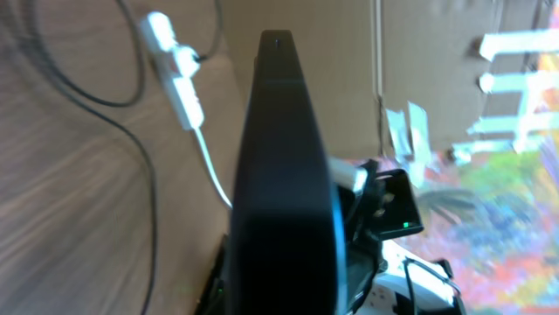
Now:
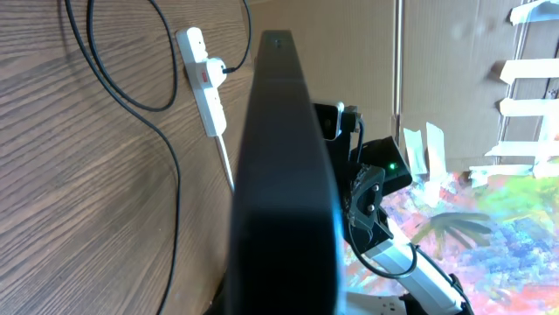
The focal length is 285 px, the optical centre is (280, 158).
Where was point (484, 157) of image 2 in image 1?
[466, 135]
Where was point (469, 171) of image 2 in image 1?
[452, 150]
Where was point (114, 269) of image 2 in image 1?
[85, 281]
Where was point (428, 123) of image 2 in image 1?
[410, 103]
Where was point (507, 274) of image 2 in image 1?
[491, 246]
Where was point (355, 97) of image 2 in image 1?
[336, 79]
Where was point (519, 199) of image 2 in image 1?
[501, 173]
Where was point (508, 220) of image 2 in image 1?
[491, 195]
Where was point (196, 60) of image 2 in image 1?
[164, 49]
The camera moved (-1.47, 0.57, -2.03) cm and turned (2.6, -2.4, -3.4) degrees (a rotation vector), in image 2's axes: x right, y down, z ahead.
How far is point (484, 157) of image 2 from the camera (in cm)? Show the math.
In image 1: (466, 135)
Lens distortion: small
Corrected for the turn = (466, 135) rotated by (-2.6, 2.4, 3.4) degrees = (484, 159)
Disparity in y = 159 − 157 = 2 px, too small to triangulate
Estimated depth ≈ 91.5 cm
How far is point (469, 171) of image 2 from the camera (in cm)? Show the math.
In image 1: (452, 150)
Lens distortion: small
Corrected for the turn = (452, 150) rotated by (-2.6, 2.4, 3.4) degrees = (469, 174)
Disparity in y = 174 − 171 = 3 px, too small to triangulate
Estimated depth ≈ 94.5 cm
